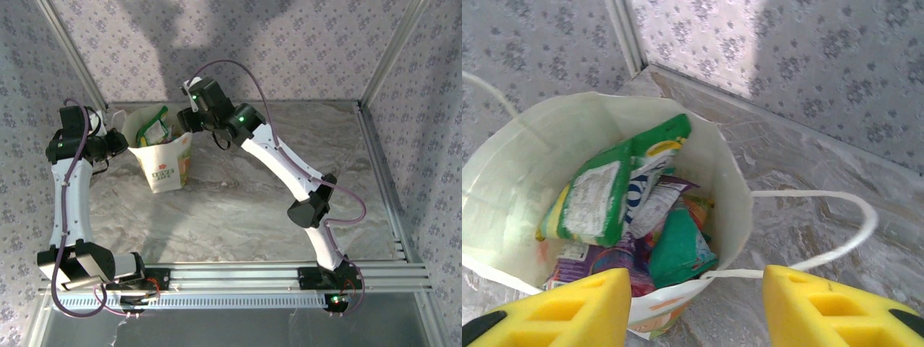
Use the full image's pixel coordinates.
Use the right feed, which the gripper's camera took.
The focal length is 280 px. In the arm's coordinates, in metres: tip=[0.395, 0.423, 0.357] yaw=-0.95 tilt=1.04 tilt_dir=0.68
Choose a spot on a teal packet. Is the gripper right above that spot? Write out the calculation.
Teal packet: pixel (679, 249)
Where the gripper would land: (725, 342)
Gap right in the image ~ -0.036 m
Gap up in the image ~ 0.075 m
Image right, in the arm's axes = (cos(yaw), sin(yaw)) = (cos(-0.95), sin(-0.95)) = (0.582, -0.813)
Image up, in the arm's axes = (-sin(yaw), cos(yaw)) = (0.813, 0.582)
Move = gap right * image right + gap up * image up = -0.036 * (0.582, -0.813) + 0.075 * (0.813, 0.582) = (0.040, 0.073) m
Target = tip + move = (0.395, 0.423) + (0.040, 0.073) = (0.435, 0.496) m
Distance to move = sqrt(0.040**2 + 0.073**2) = 0.083 m
Lined up (within 0.02 m)? 0.083 >= 0.02, so no
